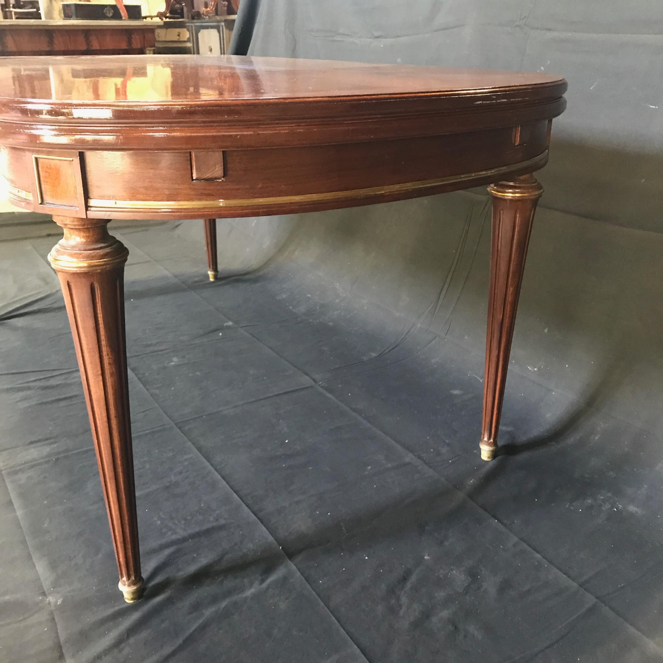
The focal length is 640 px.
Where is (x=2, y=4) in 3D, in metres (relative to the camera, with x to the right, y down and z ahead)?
(-1.33, -1.32, 2.60)

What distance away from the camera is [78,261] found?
0.69 m

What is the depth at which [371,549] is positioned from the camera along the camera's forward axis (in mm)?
1000

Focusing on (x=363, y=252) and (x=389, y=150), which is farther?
(x=363, y=252)

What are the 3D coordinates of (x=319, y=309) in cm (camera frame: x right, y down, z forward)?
(-4, -6, 190)

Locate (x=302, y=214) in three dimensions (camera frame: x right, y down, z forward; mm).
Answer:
(-99, -404, 2225)

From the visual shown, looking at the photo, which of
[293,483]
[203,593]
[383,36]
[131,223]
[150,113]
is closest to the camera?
[150,113]

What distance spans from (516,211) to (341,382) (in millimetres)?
614

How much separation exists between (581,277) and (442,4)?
29.9 inches

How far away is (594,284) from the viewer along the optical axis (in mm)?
1324

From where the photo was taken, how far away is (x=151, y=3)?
3.05 m

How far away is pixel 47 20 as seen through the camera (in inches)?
90.8

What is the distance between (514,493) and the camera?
1.13 metres

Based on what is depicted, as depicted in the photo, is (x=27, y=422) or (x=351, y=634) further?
(x=27, y=422)

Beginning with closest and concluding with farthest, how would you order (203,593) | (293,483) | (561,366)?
(203,593), (293,483), (561,366)

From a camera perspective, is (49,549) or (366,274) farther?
(366,274)

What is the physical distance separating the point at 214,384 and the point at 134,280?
0.81 m

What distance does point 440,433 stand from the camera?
51.2 inches

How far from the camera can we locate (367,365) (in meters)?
1.57

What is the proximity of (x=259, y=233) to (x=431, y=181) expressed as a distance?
5.47ft

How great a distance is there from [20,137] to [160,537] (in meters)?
0.64

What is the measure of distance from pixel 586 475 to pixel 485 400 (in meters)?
0.22

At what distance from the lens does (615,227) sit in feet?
4.19
